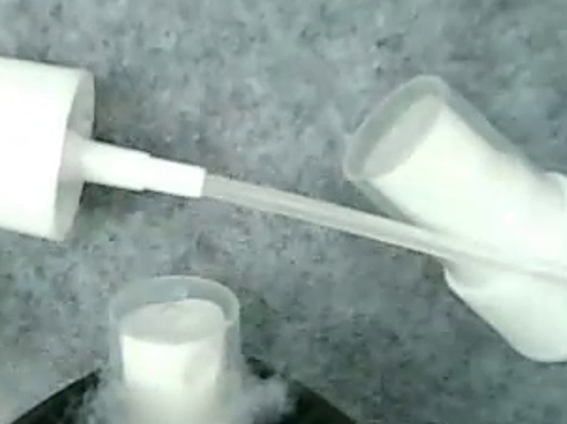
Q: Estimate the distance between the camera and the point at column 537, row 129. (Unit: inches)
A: The depth is 5.2 inches.
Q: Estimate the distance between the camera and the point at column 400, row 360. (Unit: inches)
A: The depth is 5.9 inches.
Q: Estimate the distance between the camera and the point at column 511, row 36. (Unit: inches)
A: The depth is 4.9 inches.
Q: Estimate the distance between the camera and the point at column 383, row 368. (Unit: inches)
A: The depth is 5.9 inches.
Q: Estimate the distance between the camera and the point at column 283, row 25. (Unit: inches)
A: The depth is 4.7 inches.
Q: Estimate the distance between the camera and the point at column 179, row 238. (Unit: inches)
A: The depth is 5.2 inches.
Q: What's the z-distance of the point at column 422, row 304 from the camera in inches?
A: 5.7 inches.
